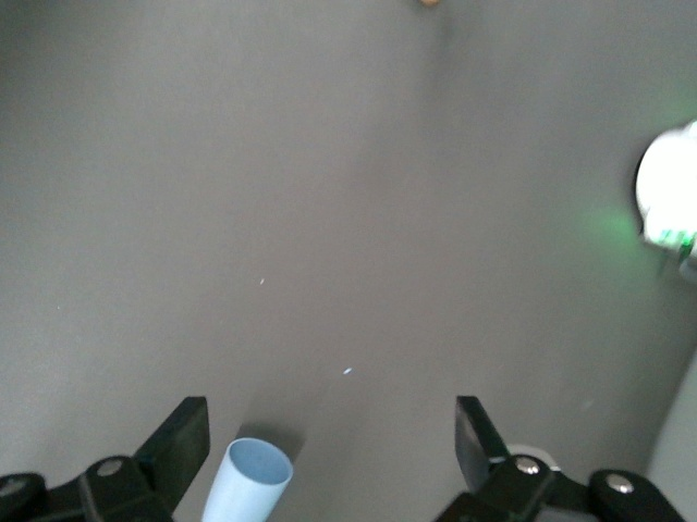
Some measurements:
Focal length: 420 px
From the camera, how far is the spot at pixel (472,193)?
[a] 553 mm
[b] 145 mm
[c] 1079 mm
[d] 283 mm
a

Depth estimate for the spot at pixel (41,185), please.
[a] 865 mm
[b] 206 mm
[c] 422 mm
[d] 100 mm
c

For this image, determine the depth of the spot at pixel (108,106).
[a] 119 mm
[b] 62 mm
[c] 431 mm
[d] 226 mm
c

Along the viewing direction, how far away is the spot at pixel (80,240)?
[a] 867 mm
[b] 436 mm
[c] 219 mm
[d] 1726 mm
b

